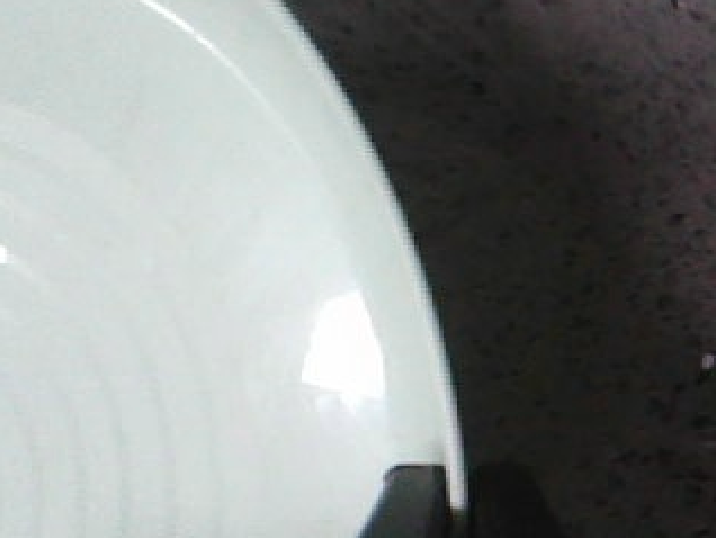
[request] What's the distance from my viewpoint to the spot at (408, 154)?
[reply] 7.8 inches.
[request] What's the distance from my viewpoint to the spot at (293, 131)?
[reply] 5.5 inches.
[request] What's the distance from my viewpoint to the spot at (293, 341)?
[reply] 5.4 inches.
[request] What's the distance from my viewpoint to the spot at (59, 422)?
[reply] 5.9 inches.
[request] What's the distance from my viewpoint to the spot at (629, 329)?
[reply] 7.0 inches.
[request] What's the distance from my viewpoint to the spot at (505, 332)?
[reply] 7.3 inches.
